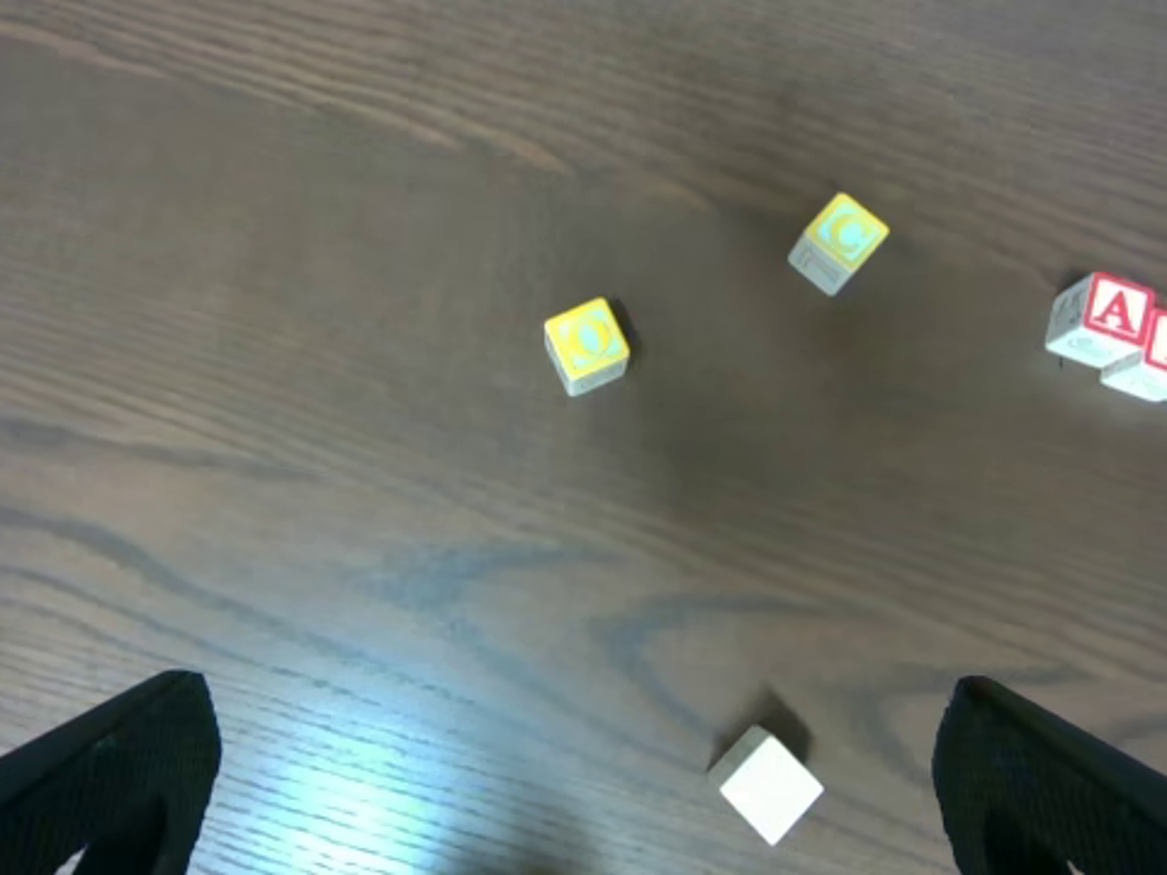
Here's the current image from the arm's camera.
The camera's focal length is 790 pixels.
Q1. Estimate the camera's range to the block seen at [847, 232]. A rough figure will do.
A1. 36 cm

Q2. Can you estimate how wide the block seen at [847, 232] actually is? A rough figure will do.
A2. 4 cm

